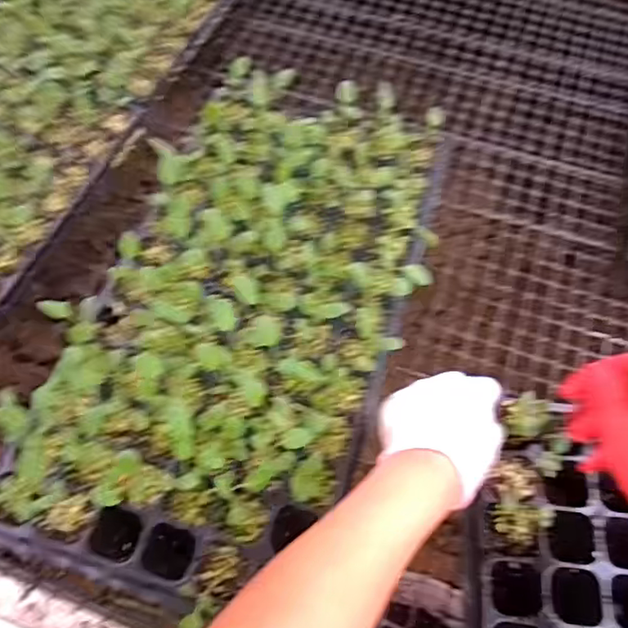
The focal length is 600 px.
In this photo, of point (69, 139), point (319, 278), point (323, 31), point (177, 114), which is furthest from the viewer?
point (323, 31)

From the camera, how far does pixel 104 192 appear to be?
993mm

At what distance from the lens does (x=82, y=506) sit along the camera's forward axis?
1.444 ft

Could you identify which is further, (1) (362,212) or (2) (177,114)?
(2) (177,114)

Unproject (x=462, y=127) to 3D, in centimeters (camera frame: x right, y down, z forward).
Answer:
(17.6, -22.0, 75.1)

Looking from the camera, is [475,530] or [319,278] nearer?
[475,530]

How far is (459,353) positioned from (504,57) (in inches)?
17.43

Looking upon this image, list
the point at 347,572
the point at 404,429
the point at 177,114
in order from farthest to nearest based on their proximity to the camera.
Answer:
1. the point at 177,114
2. the point at 404,429
3. the point at 347,572

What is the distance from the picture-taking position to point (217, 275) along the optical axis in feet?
1.89

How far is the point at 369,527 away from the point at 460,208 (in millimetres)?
424

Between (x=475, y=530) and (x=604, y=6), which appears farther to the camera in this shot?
(x=604, y=6)

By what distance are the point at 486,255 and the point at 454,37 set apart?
1.162ft

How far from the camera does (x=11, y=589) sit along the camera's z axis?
1.419 ft

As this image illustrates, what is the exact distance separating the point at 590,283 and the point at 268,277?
0.33 m

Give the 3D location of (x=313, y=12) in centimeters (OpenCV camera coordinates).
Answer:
(-0.2, -40.2, 85.5)

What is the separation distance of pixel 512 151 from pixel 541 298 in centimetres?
20.4

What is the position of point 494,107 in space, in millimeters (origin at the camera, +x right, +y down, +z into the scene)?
(218, -247, 767)

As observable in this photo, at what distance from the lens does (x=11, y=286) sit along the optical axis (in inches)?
21.65

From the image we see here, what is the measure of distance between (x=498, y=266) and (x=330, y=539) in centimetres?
39.2

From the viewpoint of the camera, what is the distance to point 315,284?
0.55m

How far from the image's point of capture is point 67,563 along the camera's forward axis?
431 mm

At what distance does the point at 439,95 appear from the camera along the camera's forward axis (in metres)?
0.77

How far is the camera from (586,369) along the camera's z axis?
0.39 metres
